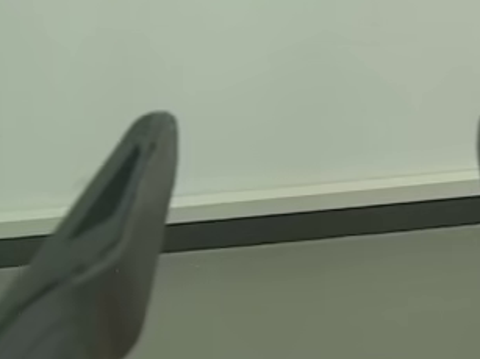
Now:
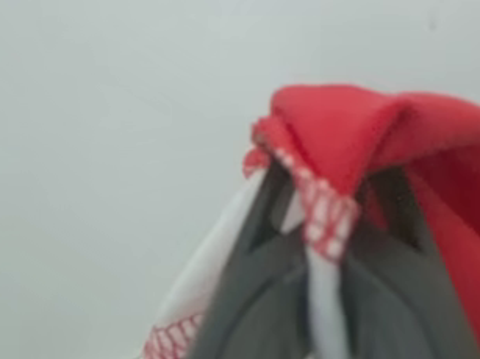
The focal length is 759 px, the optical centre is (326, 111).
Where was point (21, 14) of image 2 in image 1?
out of view
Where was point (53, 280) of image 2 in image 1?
[351, 101]
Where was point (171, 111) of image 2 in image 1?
out of view
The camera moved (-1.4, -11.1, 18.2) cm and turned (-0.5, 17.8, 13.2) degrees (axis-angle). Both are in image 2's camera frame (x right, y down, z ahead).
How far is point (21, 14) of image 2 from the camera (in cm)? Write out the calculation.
In image 1: out of view, so can't triangulate
Estimated depth ≈ 42.6 cm
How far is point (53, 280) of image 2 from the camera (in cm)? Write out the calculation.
In image 1: (351, 101)
Lens distortion: small
With the camera's turn undone = (351, 101) rotated by (0.5, -17.8, -13.2) degrees = (108, 116)
Disparity in y = 116 − 280 = -164 px
Pixels from centre = 116 − 111 = 5 px
Depth = (focal length × move down − pixels from centre × move ahead) ÷ disparity = (759 × (-11.1) − 5 × 18.2) ÷ (-164) = (-8424.9 − 91) ÷ (-164) = -8515.9 ÷ (-164) = 51.9 cm
